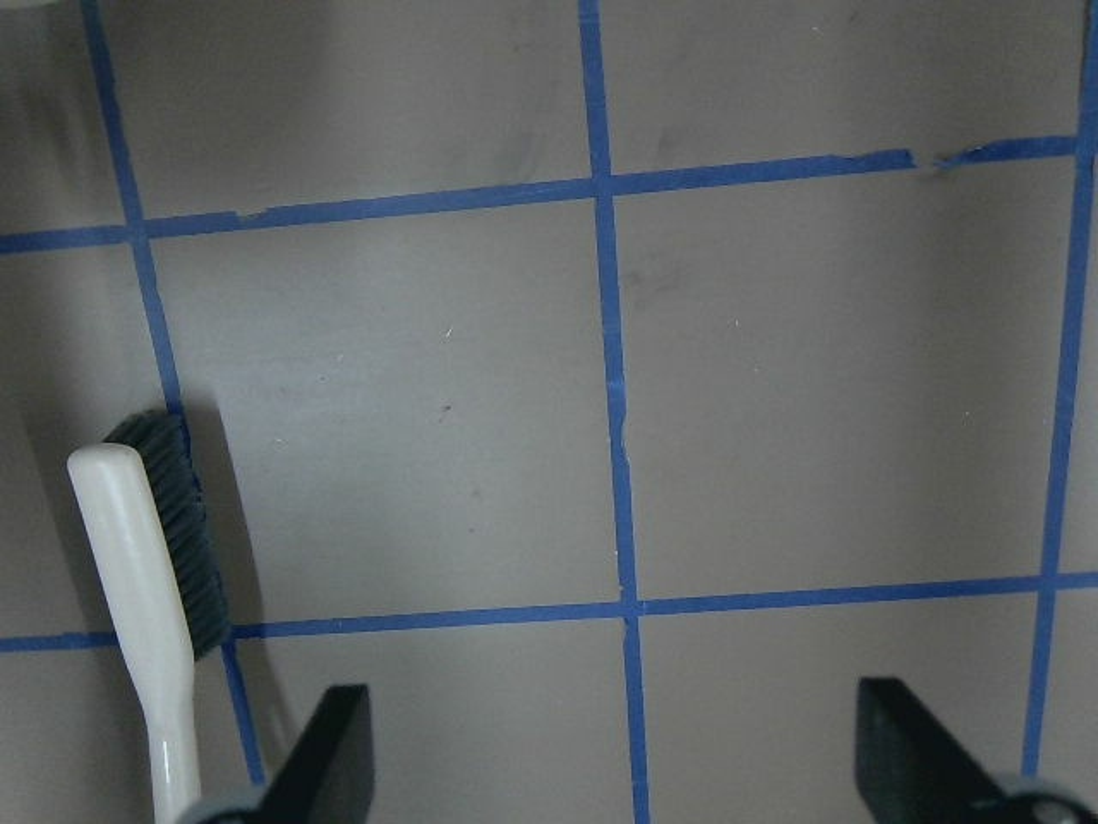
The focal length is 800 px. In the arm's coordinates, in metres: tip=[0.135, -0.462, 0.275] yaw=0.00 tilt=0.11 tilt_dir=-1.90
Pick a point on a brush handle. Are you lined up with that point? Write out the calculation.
Brush handle: at (108, 476)
Where the gripper would land: (595, 411)
Gap right in the picture ≈ -0.241 m
Gap up in the picture ≈ -0.015 m
Picture right, in the arm's axes = (cos(yaw), sin(yaw)) = (cos(0.00), sin(0.00)) = (1.000, 0.000)
Picture up, in the arm's axes = (-sin(yaw), cos(yaw)) = (0.000, 1.000)
Move = gap right * picture right + gap up * picture up = -0.241 * (1.000, 0.000) + (-0.015) * (0.000, 1.000) = (-0.241, -0.015) m
Target = tip + move = (0.135, -0.462) + (-0.241, -0.015) = (-0.106, -0.477) m
Distance to move = sqrt((-0.241)^2 + (-0.015)^2) = 0.241 m
Lined up (within 0.02 m)? 0.241 >= 0.02, so no
